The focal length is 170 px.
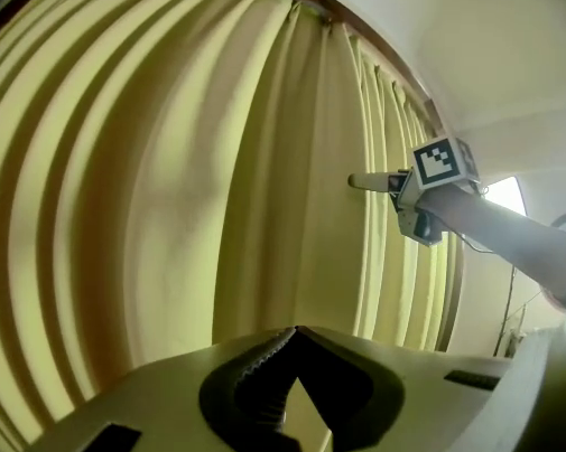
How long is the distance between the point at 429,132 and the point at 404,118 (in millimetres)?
327

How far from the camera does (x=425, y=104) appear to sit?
0.846m

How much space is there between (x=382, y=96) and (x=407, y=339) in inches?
52.77

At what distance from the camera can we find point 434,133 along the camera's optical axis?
0.823 metres

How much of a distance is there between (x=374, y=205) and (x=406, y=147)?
1.512 ft

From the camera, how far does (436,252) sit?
0.728m

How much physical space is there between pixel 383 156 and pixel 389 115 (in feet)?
1.141

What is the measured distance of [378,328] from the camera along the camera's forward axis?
59.5 centimetres

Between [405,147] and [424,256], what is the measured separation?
0.585 meters

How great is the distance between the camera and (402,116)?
729 mm

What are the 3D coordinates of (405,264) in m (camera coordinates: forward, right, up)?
(0.595, 0.512, -0.156)

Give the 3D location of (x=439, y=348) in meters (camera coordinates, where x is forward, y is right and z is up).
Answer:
(0.774, 1.183, -0.914)

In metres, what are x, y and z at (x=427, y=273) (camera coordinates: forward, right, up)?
(0.710, 0.784, -0.246)

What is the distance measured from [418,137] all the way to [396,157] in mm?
416

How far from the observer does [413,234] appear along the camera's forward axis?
22.1 centimetres

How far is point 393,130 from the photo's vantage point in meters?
0.672

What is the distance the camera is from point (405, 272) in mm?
591

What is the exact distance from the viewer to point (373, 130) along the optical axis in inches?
22.49
